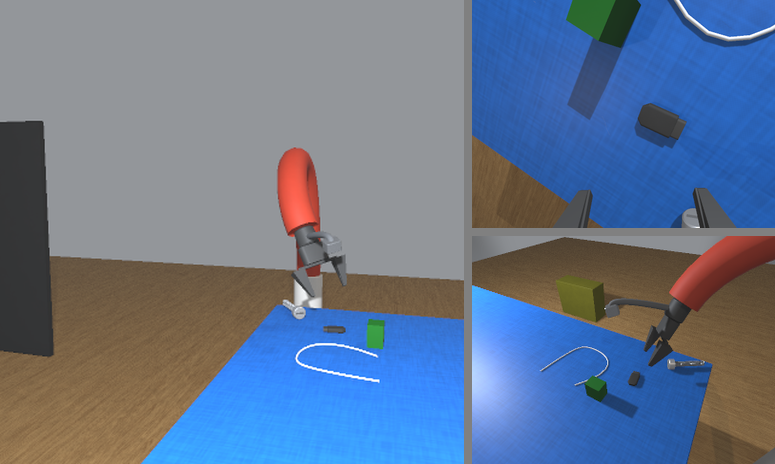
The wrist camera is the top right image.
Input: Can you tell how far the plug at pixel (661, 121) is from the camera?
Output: 18.4 centimeters.
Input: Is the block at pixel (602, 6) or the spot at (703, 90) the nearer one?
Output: The block at pixel (602, 6).
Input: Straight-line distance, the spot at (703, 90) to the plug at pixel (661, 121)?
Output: 5.0 centimeters.
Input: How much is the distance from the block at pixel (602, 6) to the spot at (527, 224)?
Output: 196.2 centimeters.
